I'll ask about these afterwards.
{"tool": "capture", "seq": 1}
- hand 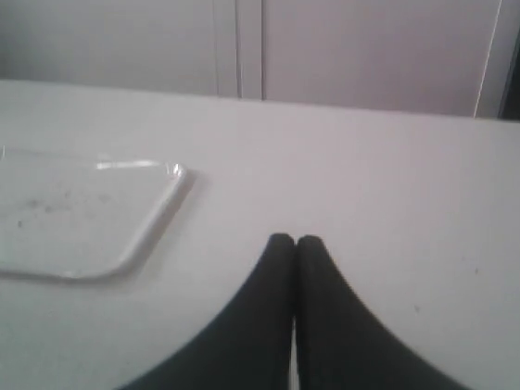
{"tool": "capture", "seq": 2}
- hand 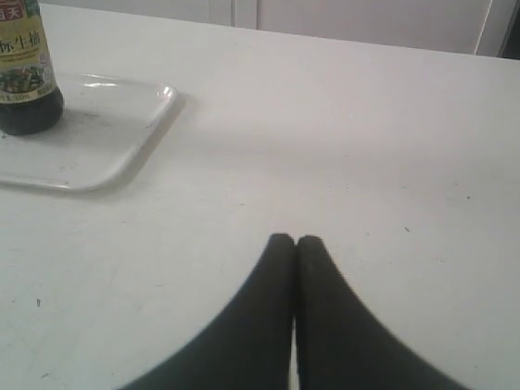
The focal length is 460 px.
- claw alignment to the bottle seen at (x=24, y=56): 228 mm to the left, 8 mm up.
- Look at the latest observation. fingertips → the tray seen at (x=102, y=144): 358 mm.
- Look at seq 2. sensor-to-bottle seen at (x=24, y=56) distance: 394 mm.
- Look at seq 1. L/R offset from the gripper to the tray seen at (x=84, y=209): 209 mm to the left.
